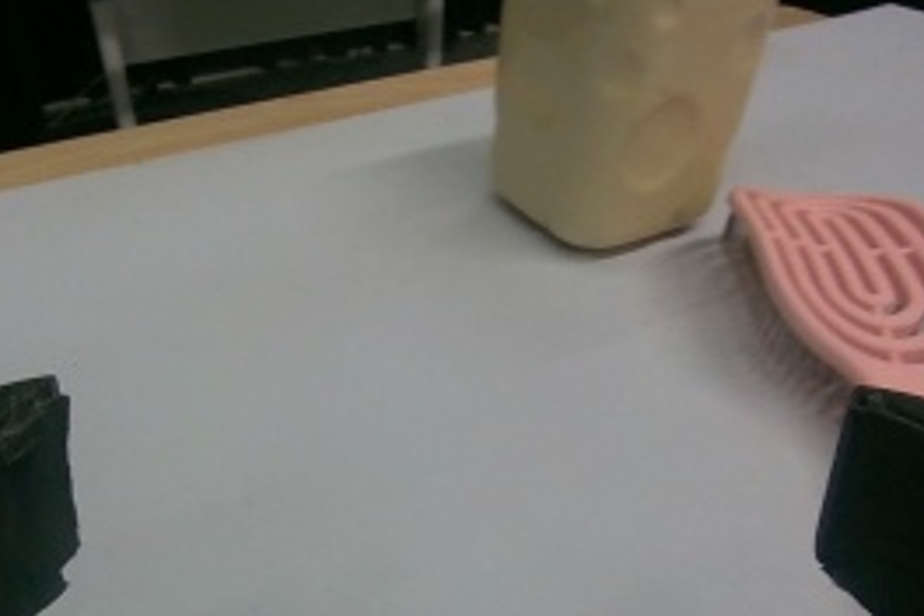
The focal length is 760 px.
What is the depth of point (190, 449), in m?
0.245
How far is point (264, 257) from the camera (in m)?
0.330
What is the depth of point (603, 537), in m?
0.217
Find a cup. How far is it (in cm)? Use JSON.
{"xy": [635, 36], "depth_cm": 26.3}
